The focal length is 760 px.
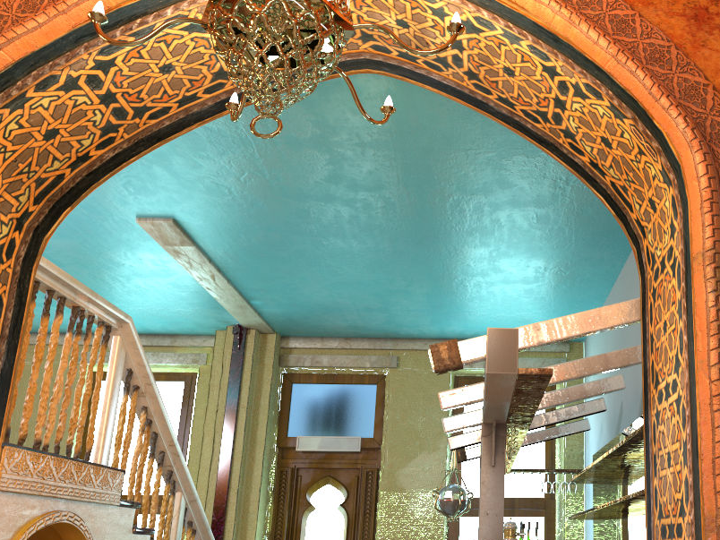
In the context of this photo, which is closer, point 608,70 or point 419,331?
point 608,70

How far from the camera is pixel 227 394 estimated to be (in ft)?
35.5

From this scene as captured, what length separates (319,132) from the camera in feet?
19.8

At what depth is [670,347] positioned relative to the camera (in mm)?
3574

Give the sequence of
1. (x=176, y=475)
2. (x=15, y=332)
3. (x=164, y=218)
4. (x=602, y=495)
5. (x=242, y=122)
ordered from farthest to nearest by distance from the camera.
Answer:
(x=602, y=495) > (x=164, y=218) > (x=176, y=475) > (x=242, y=122) > (x=15, y=332)

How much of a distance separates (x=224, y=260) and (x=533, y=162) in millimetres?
3924

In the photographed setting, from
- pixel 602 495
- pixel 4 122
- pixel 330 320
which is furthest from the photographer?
pixel 330 320

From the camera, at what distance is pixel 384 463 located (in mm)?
10759

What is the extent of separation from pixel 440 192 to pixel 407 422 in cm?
505

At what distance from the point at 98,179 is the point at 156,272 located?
14.2ft

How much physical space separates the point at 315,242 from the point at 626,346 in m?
3.41

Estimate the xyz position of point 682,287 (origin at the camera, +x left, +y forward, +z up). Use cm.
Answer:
(-151, 340, -7)

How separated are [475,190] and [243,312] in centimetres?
464

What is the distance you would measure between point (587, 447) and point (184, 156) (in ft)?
21.8

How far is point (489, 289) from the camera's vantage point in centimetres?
905

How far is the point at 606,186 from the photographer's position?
4445mm

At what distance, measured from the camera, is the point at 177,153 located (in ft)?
21.6

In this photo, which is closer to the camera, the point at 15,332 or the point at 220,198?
the point at 15,332

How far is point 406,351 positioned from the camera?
1129 centimetres

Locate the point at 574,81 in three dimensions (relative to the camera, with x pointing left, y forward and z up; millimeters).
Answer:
(-1097, 3973, 986)

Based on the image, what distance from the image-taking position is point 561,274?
8.40 metres

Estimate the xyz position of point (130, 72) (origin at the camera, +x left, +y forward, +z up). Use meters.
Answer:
(1.21, 4.55, 1.04)
